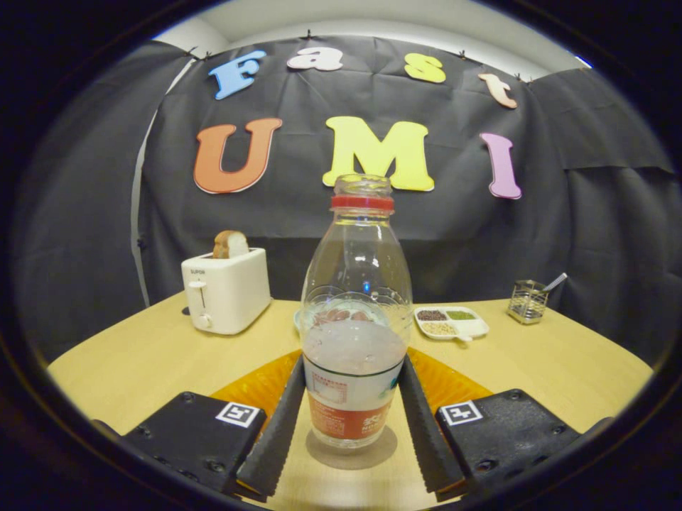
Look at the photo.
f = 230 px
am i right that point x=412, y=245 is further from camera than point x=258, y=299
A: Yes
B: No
A
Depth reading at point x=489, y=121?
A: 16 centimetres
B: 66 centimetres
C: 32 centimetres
B
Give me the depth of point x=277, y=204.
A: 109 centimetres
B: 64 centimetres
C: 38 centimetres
B
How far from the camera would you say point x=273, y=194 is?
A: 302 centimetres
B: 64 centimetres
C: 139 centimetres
B
